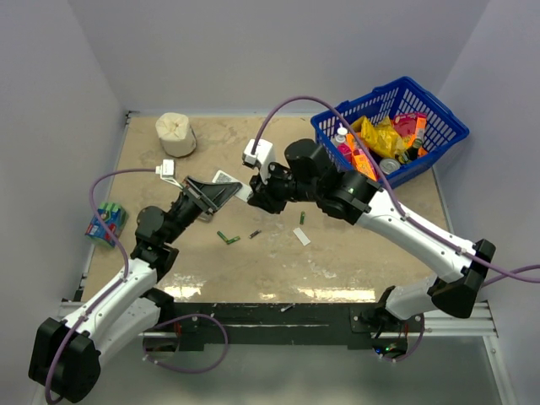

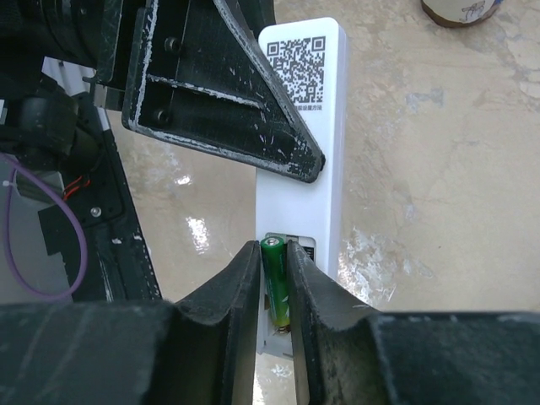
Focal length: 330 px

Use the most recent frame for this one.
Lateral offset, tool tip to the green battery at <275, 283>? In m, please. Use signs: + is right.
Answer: +0.001
